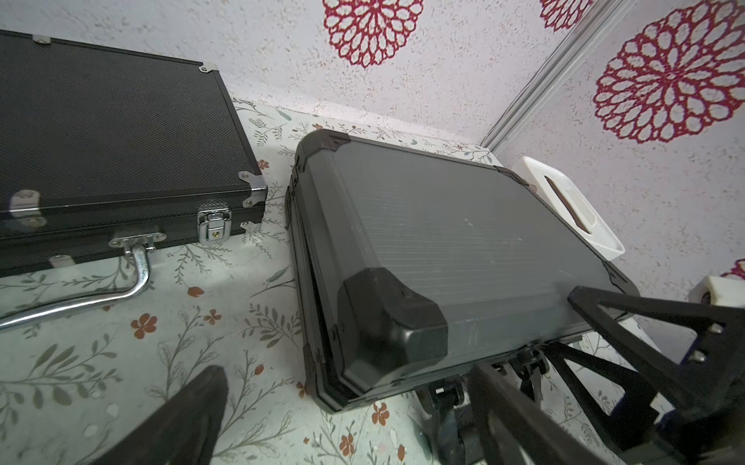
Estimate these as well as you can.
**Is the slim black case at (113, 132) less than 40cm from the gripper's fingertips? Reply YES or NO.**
YES

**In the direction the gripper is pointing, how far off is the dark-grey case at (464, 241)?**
I'd say 11cm.

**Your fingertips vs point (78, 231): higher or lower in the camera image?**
The fingertips are lower in the camera image.

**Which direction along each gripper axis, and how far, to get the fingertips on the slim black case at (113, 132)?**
Move 19cm left, 6cm up and 16cm forward.

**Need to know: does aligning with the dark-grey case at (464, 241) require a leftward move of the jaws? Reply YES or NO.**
NO

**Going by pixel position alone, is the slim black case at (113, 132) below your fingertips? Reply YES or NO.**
NO.

